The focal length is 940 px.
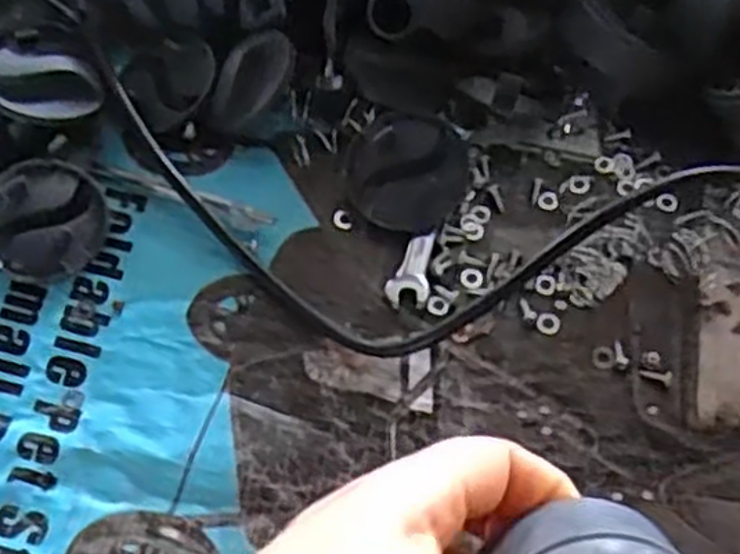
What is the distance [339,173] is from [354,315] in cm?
7.3

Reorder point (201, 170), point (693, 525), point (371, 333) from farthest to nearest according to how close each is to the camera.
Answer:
point (201, 170)
point (371, 333)
point (693, 525)

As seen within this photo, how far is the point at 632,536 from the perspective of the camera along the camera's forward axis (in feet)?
0.83

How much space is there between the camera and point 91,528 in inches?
14.59

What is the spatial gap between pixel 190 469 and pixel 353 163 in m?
0.16

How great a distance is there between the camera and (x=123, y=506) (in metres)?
0.38

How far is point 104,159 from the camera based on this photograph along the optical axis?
0.46 metres

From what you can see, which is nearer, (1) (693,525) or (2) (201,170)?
(1) (693,525)

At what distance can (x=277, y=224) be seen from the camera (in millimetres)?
437

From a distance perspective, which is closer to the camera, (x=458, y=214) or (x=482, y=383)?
(x=482, y=383)

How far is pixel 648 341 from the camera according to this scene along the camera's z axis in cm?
40.6

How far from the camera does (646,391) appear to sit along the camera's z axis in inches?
15.54

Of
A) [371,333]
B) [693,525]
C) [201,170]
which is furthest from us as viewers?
[201,170]

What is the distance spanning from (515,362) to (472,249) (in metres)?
0.06

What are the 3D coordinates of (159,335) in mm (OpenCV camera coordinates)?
(-91, 25, 416)

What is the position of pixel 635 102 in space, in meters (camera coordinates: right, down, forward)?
(0.132, -0.087, 0.464)

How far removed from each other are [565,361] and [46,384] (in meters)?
0.22

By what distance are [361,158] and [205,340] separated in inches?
4.39

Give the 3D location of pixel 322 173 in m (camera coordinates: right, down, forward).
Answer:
(-0.022, -0.049, 0.448)

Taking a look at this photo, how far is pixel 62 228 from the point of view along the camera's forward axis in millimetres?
429

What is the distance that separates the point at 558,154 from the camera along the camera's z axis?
0.47m

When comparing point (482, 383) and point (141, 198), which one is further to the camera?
point (141, 198)

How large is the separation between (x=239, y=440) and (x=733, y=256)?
0.769ft
